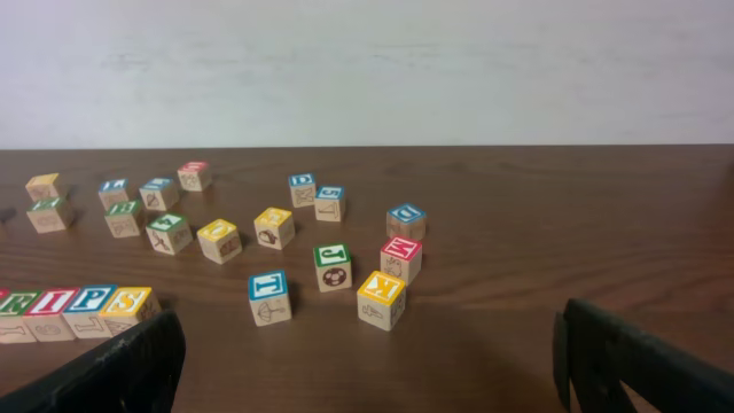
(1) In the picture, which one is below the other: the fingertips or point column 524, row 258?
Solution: In the picture, the fingertips are below point column 524, row 258.
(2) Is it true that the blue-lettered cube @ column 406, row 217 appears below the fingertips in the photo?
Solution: No.
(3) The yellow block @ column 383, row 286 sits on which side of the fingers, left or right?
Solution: Confirmed: right.
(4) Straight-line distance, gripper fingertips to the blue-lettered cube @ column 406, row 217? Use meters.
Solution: 0.292 m away.
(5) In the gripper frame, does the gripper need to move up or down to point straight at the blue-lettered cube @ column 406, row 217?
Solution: Move down.
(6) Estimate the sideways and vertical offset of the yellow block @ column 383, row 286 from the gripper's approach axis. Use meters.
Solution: Go 0.015 m right and 0.113 m down.
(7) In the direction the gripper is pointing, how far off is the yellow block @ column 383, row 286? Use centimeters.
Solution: Around 17.4 cm forward.
